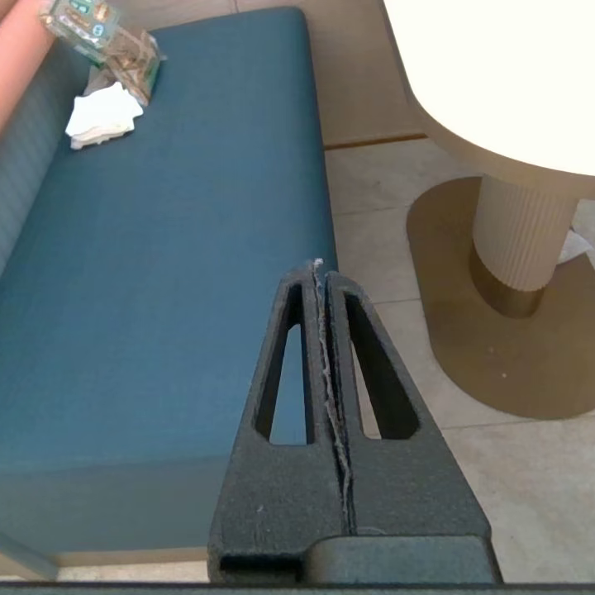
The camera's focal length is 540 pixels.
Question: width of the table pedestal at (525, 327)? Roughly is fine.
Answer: around 0.41m

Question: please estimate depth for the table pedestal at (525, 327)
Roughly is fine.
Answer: around 1.16m

